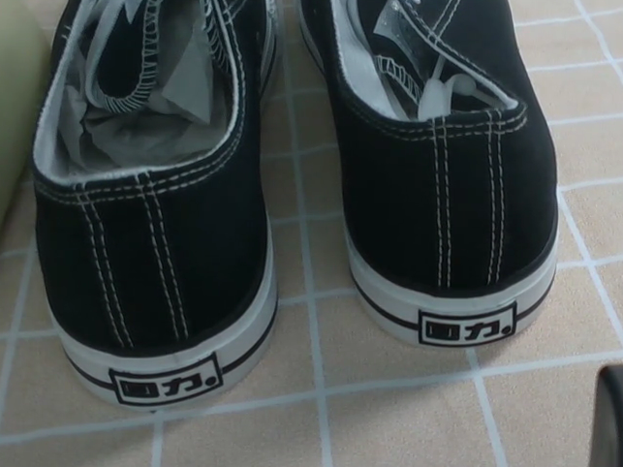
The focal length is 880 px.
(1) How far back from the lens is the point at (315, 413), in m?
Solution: It's about 0.262 meters away.
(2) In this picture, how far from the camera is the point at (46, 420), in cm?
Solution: That's 27.5 centimeters.
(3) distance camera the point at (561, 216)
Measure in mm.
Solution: 308 millimeters, roughly.
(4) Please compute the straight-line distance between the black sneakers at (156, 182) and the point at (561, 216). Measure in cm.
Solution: Straight line: 15.1 centimeters.
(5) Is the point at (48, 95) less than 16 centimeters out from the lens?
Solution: Nope.
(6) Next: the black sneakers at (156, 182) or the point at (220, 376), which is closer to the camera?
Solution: That's the black sneakers at (156, 182).
